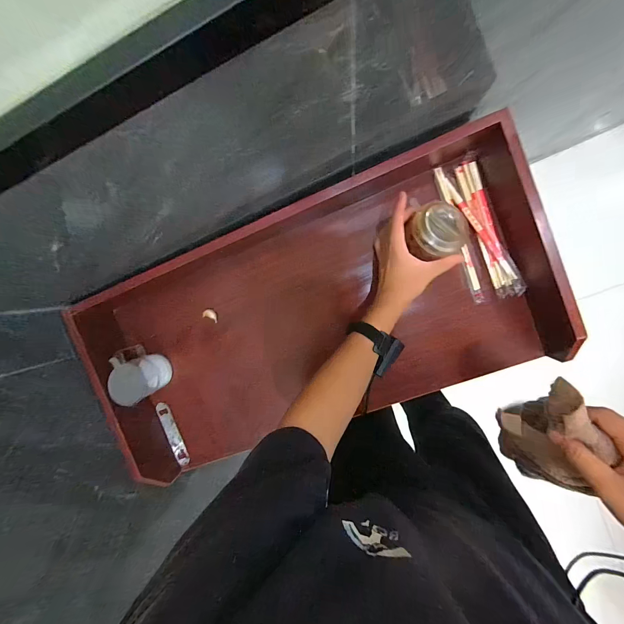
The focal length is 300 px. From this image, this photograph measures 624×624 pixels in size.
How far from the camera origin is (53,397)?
523 millimetres

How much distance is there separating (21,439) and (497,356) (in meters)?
0.817

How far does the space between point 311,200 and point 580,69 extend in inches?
57.20

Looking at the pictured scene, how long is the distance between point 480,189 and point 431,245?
0.170 meters

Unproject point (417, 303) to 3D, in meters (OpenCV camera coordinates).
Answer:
(0.199, -0.017, 0.561)

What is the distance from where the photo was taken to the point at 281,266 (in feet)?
2.033

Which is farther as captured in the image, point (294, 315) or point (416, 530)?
point (294, 315)

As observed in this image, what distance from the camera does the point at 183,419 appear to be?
0.680 meters

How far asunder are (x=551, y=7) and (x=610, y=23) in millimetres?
208

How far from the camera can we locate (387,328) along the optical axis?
1.553ft

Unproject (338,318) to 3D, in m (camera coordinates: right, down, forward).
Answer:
(0.057, 0.013, 0.637)

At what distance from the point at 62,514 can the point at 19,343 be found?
14.11 inches

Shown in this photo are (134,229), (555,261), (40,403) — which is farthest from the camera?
(40,403)

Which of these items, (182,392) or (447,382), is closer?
(447,382)

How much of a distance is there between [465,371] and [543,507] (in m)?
0.520

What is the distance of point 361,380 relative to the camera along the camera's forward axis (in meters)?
0.432

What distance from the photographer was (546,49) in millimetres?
1170

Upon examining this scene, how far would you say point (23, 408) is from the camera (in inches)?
17.87

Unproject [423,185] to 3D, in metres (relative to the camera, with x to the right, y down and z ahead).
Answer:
(0.200, -0.228, 0.533)

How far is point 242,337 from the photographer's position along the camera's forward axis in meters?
0.658

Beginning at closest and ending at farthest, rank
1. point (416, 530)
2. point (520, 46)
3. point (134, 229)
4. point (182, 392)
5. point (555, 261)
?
point (416, 530)
point (134, 229)
point (555, 261)
point (182, 392)
point (520, 46)

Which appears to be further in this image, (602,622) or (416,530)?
(602,622)

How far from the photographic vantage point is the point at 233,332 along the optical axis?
64.9 centimetres
